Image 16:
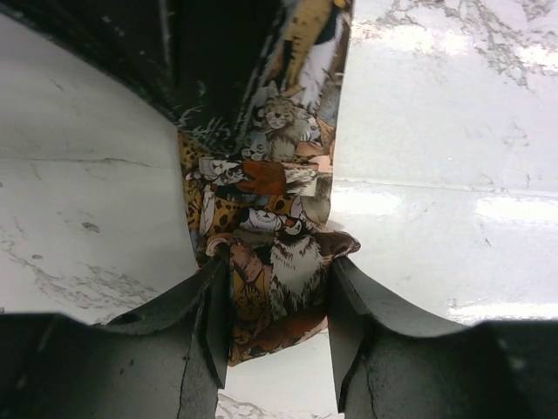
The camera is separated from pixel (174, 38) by 80 millimeters.
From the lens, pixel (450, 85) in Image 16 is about 146 millimeters away.
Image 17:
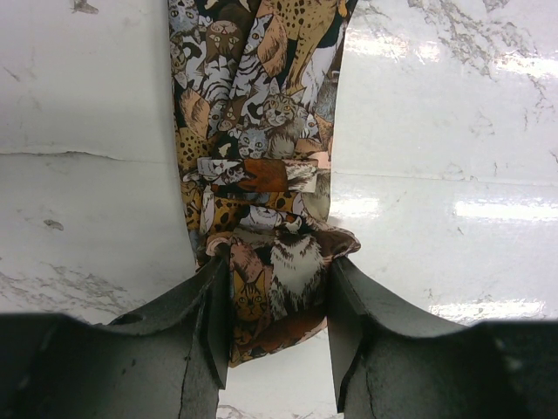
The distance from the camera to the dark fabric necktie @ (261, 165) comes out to 131 millimeters.
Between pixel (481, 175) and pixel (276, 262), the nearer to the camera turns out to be pixel (276, 262).
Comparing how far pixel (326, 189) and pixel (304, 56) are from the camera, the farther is pixel (326, 189).
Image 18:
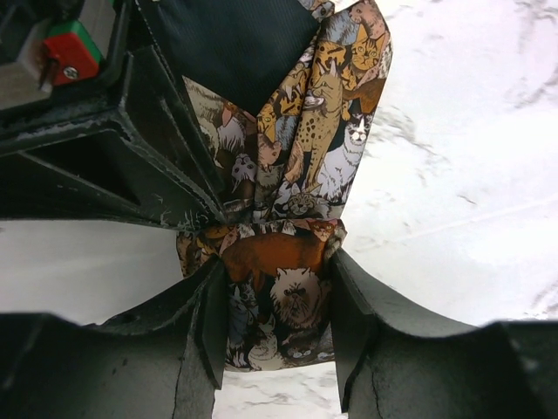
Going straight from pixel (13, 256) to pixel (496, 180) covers 234 millimeters.
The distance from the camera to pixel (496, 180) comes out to 179 millimeters.
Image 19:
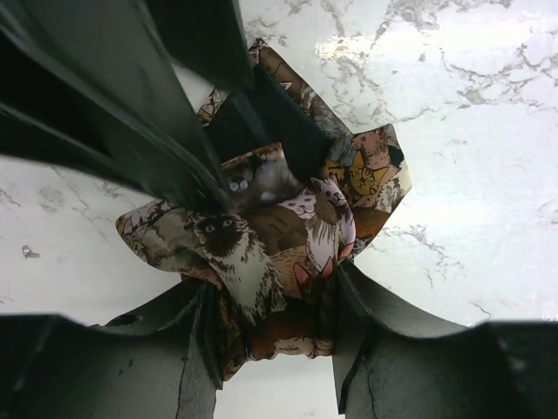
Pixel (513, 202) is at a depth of 149 millimeters.
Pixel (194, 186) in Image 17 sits 140 millimeters from the camera.
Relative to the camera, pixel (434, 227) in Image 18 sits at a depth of 181 millimeters.
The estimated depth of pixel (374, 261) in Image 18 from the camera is 181 millimeters.
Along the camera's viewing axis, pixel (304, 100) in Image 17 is 129 millimeters out.
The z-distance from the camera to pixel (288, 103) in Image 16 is 128 millimeters.
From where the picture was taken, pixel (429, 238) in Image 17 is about 176 millimeters away.
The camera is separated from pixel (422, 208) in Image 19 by 152 millimeters.
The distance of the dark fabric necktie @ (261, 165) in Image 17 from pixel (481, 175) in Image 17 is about 114 millimeters.
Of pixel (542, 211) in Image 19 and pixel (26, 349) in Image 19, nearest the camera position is pixel (26, 349) in Image 19.
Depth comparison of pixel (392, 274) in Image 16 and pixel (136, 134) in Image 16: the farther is pixel (392, 274) in Image 16.
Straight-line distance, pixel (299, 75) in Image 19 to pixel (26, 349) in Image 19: 128 millimeters.
